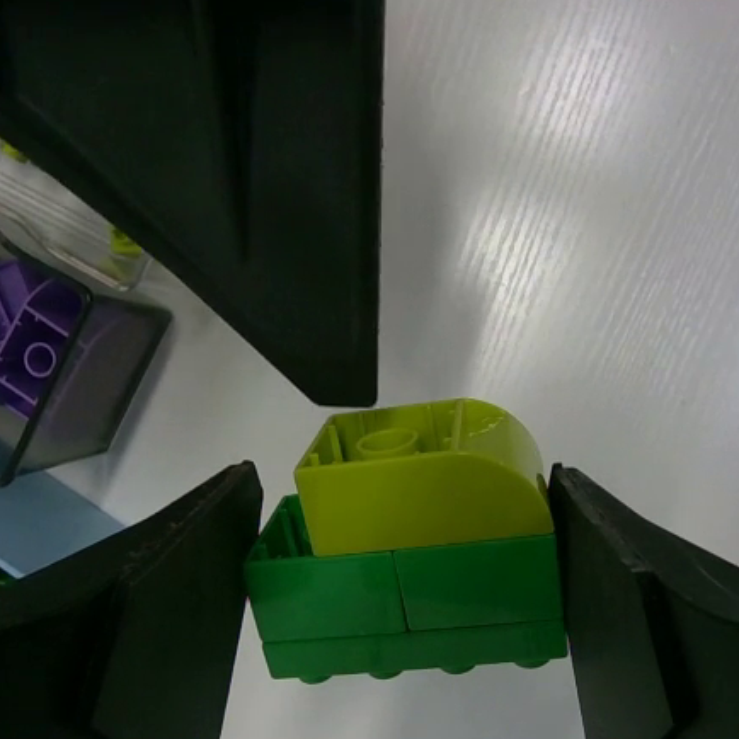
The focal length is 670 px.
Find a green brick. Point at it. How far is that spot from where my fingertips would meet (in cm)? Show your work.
Where the fingertips would meet: at (403, 480), depth ~ 14.9 cm
Green brick: at (486, 583), depth ~ 12.5 cm
Ahead = object depth - fingertip depth = 12.5 - 14.9 = -2.4 cm
Right of the fingertips ~ 1.7 cm
Down from the fingertips ~ 1.6 cm
Straight-line distance = sqrt(ahead**2 + right**2 + down**2) = sqrt((-2.4)**2 + 1.7**2 + 1.6**2) = 3.3 cm
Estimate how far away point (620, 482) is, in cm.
26.8
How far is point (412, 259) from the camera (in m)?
0.275
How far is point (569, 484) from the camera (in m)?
0.130
